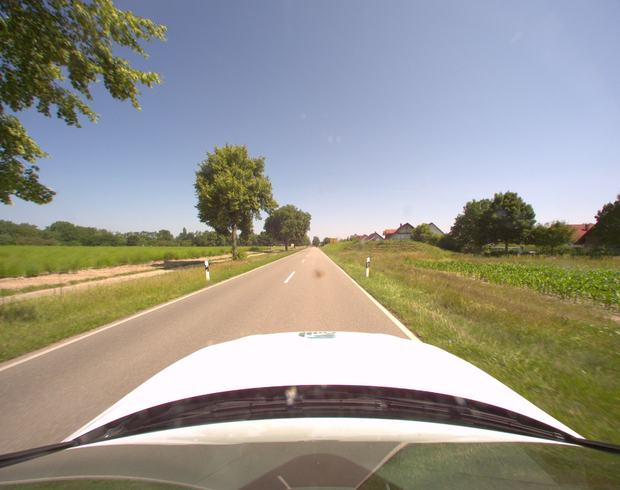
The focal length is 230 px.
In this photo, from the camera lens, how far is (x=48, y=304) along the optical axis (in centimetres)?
588

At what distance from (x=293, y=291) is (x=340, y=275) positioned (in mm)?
4585

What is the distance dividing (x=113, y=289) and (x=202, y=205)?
11.6 m

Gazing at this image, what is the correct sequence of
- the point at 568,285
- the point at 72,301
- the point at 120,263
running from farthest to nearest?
the point at 120,263
the point at 568,285
the point at 72,301

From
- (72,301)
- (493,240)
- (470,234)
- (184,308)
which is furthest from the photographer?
(470,234)

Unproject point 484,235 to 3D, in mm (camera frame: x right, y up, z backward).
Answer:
(29220, 1370, -39827)

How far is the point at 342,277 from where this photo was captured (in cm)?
1085

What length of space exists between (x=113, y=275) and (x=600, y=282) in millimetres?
24240

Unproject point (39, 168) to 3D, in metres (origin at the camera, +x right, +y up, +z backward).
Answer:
(-5.68, 1.53, -4.80)

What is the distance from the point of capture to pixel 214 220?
19.8 meters

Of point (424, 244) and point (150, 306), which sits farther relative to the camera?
point (424, 244)

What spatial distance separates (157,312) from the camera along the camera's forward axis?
18.6 feet

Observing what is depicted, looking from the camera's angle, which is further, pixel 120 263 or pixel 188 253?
pixel 188 253

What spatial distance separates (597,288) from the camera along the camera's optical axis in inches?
332

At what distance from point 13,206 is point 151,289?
4314mm

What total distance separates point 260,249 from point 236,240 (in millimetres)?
43284

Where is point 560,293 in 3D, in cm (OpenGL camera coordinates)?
(955, -192, -901)

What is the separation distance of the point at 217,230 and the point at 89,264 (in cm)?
948

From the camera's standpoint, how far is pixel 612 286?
814cm

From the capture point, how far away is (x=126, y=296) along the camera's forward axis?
26.0ft

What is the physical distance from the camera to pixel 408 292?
23.4 feet

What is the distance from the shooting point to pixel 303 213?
5700 cm
